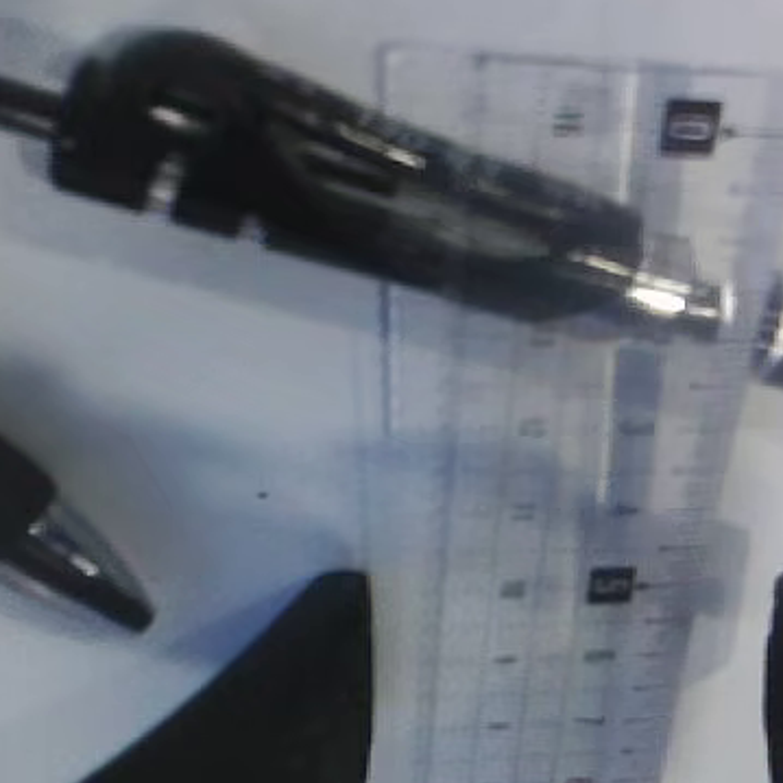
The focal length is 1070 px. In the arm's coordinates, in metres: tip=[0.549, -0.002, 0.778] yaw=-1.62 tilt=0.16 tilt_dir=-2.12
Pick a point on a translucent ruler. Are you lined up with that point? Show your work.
Translucent ruler: pixel (574, 533)
Spot straight below the gripper: (568, 637)
Gap right in the picture ≈ 0.000 m
Gap up in the picture ≈ 0.013 m
Picture right, in the arm's axes = (cos(yaw), sin(yaw)) = (cos(-1.62), sin(-1.62)) = (-0.049, -0.999)
Picture up, in the arm's axes = (-sin(yaw), cos(yaw)) = (0.999, -0.049)
Move = gap right * picture right + gap up * picture up = 0.000 * (-0.049, -0.999) + 0.013 * (0.999, -0.049) = (0.013, -0.001) m
Target = tip + move = (0.549, -0.002) + (0.013, -0.001) = (0.562, -0.003) m
Distance to move = sqrt(0.013^2 + (-0.001)^2) = 0.013 m
Lined up (within 0.02 m)? 0.013 < 0.02, so yes
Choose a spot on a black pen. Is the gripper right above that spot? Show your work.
Black pen: pixel (398, 184)
Spot straight below the gripper: (568, 637)
Gap right in the picture ≈ -0.017 m
Gap up in the picture ≈ 0.054 m
Picture right, in the arm's axes = (cos(yaw), sin(yaw)) = (cos(-1.62), sin(-1.62)) = (-0.049, -0.999)
Picture up, in the arm's axes = (-sin(yaw), cos(yaw)) = (0.999, -0.049)
Move = gap right * picture right + gap up * picture up = -0.017 * (-0.049, -0.999) + 0.054 * (0.999, -0.049) = (0.055, 0.014) m
Target = tip + move = (0.549, -0.002) + (0.055, 0.014) = (0.604, 0.012) m
Distance to move = sqrt(0.055^2 + 0.014^2) = 0.057 m
Lined up (within 0.02 m)? 0.057 >= 0.02, so no
